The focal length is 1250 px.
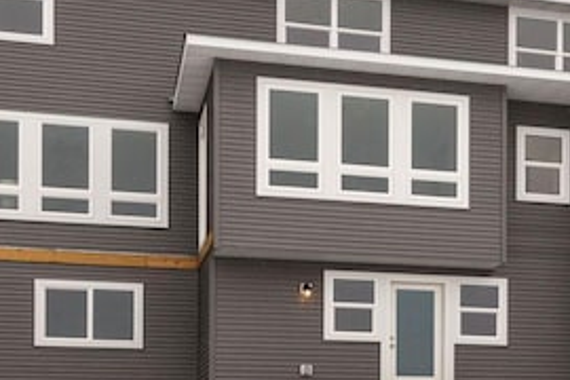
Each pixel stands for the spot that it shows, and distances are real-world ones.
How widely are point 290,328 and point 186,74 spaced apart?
189 inches

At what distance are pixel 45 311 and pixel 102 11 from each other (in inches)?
228

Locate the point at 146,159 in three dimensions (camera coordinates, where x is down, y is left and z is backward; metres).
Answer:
(-0.59, 2.62, -24.32)

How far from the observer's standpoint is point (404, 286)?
2260cm

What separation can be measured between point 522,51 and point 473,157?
4810 mm

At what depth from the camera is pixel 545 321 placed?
77.0ft

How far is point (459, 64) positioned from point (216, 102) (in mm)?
4362

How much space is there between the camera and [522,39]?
26.1 meters

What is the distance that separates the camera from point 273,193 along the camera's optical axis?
21.3 metres

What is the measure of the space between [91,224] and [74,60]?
10.4ft

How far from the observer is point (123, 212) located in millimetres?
24112

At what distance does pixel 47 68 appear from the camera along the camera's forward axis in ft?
79.1

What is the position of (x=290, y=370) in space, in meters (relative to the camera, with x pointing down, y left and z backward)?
(3.13, -0.10, -21.87)

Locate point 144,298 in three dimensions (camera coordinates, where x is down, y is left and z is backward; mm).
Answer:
(2033, 2603, -23934)

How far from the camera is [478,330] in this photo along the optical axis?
2311 cm

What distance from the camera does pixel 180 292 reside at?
24.1 meters

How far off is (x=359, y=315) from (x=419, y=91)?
13.6 feet

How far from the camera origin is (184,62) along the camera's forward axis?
71.0 ft
